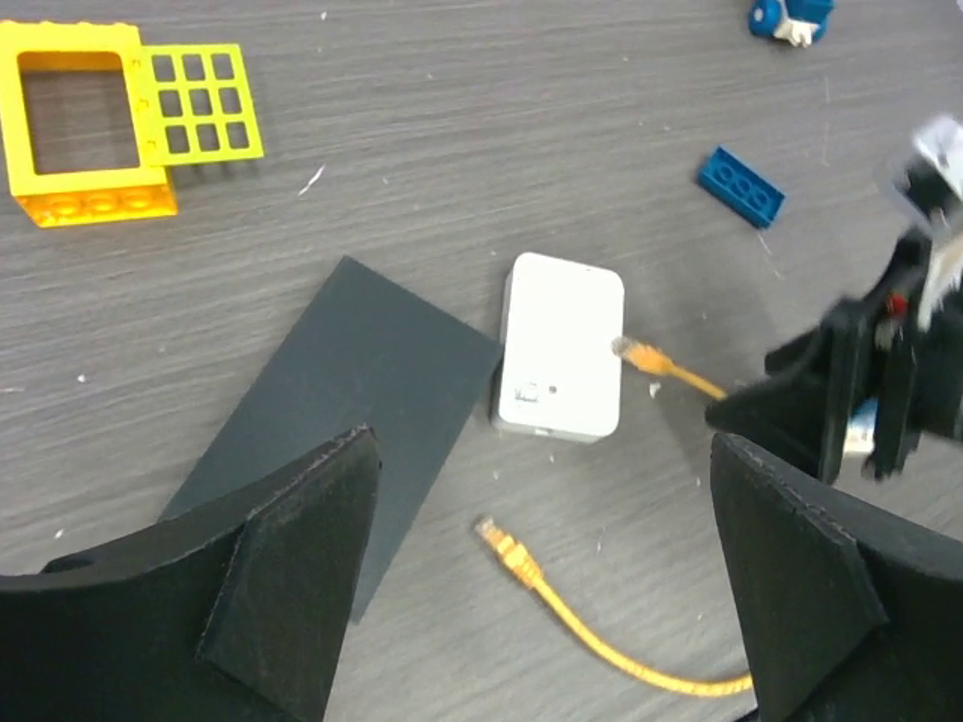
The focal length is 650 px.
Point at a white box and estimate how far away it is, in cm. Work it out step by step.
Position in the image: (555, 399)
Endpoints: (553, 436), (571, 262)
Span in pixels = √((571 - 553)² + (436 - 262)²) = 175 px
True span ≈ 10.4 cm
Depth = focal length · true span / span in pixels = 650 · 10.4 / 175 = 38.6 cm
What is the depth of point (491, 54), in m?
0.446
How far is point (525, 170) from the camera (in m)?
0.427
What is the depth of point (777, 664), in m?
0.105
